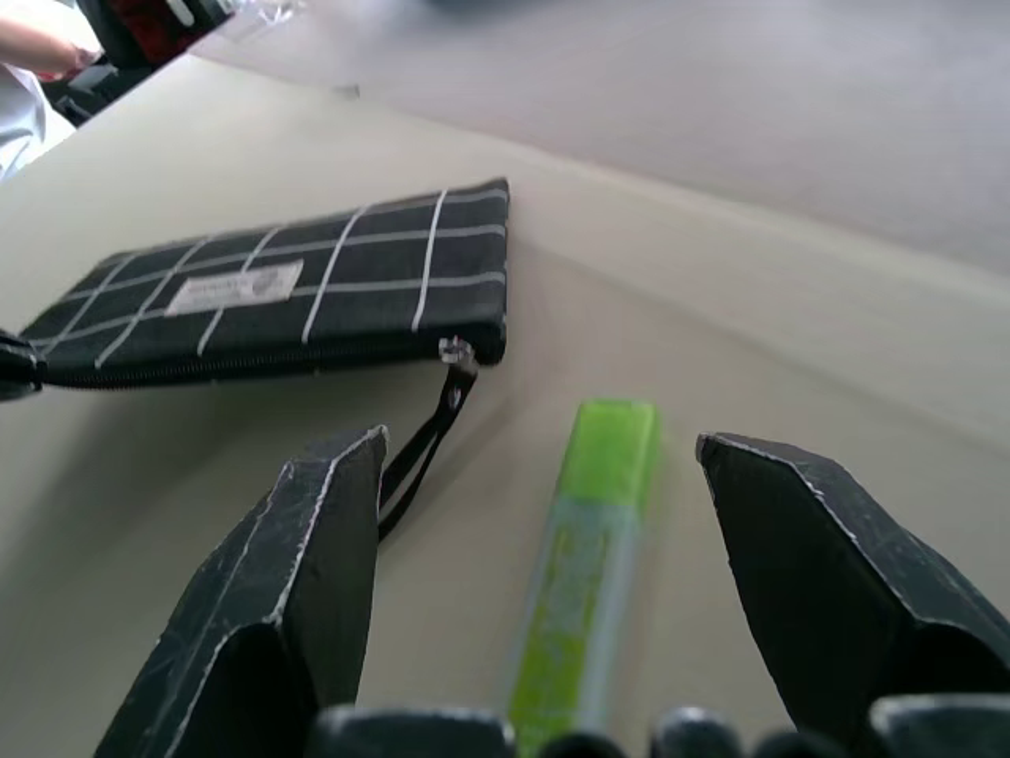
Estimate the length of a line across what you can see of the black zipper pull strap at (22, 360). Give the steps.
Real size ≈ 2.0 cm
Edge pixels: (22, 340), (22, 395)
Size in pixels = 395 − 340 = 55 px
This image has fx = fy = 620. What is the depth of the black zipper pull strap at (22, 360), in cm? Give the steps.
Distance from the camera = focal length × real size / size in pixels = 620 × 2.0 / 55 = 22.5 cm
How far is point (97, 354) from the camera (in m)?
0.218
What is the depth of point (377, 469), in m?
0.096
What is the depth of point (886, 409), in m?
0.148
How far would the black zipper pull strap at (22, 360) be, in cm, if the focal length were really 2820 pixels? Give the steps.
Distance from the camera = focal length × real size / size in pixels = 2820 × 2.0 / 55 = 102.5 cm
